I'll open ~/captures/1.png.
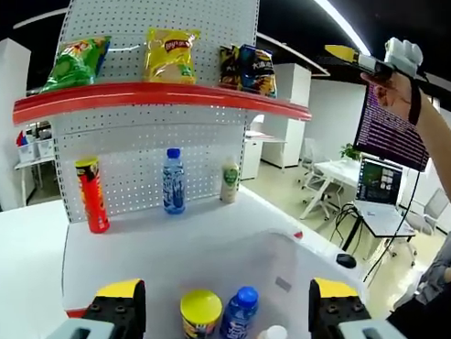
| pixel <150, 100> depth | 278 millimetres. |
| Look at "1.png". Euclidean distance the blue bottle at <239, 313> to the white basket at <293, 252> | 204 millimetres. |
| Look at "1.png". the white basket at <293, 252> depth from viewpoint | 416 millimetres. |
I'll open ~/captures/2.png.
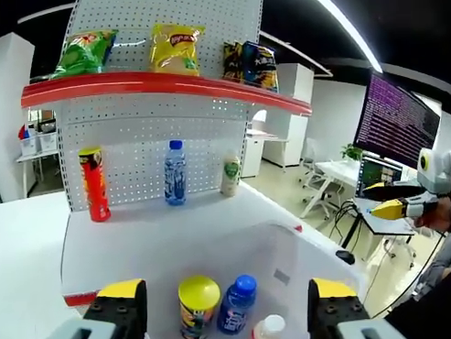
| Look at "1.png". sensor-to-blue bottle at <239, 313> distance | 284 millimetres. |
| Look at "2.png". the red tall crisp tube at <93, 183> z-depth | 427 millimetres. |
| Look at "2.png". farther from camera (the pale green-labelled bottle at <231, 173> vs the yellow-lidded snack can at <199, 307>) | The pale green-labelled bottle. |
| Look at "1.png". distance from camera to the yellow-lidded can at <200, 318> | 237 millimetres. |
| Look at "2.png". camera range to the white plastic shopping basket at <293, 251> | 423 millimetres. |
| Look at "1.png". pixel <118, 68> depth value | 447 millimetres. |
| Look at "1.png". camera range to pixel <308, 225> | 2216 millimetres. |
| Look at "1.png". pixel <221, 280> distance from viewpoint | 374 millimetres. |
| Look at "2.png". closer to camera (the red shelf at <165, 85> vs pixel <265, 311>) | The red shelf at <165, 85>. |
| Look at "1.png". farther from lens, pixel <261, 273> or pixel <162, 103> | Pixel <261, 273>. |
